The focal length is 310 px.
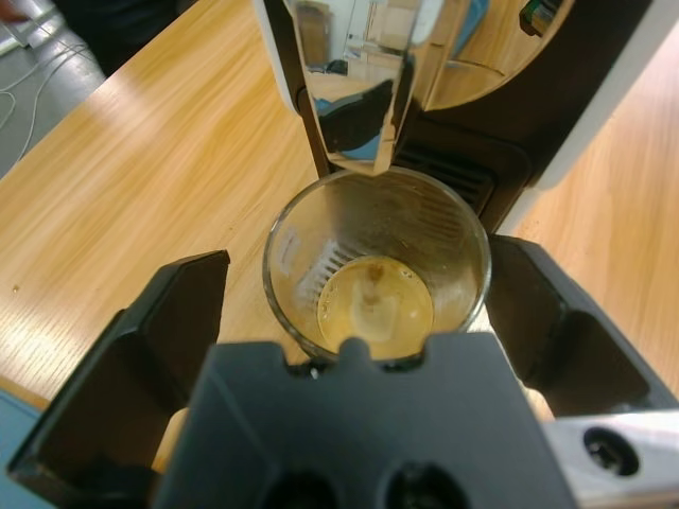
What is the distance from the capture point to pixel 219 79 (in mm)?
311

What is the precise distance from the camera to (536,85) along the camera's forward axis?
7.5 centimetres

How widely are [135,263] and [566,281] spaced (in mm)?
263

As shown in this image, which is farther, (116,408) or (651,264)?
(651,264)

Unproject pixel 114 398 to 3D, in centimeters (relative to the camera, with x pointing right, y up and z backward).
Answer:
(-5.0, -2.6, -6.7)

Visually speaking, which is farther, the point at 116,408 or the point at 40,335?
the point at 40,335

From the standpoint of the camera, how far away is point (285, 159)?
10.38 inches

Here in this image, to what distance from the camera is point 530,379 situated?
8.4cm

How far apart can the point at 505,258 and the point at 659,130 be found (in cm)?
27.6

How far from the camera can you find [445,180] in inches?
4.47

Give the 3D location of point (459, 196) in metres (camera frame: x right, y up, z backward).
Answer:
(0.042, 0.029, -0.117)

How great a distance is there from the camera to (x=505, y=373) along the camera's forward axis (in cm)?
5.2

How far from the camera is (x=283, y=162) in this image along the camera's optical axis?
262 mm

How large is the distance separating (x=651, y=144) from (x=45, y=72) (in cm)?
257.1

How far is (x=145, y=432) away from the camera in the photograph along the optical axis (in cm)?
7.5

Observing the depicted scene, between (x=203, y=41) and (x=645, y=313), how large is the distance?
463 mm

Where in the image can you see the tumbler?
[377, 266]

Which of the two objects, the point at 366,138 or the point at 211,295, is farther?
the point at 211,295
